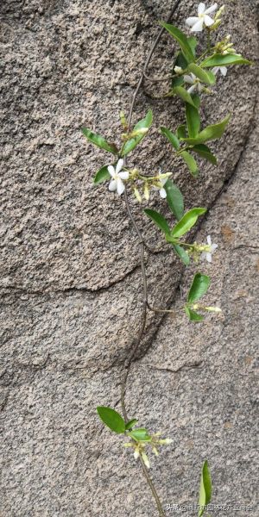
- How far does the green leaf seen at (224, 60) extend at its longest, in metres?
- 0.038 m
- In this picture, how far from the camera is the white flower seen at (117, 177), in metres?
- 0.607 m
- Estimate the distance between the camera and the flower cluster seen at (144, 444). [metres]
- 0.658 m
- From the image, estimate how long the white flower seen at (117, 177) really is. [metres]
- 0.026 m
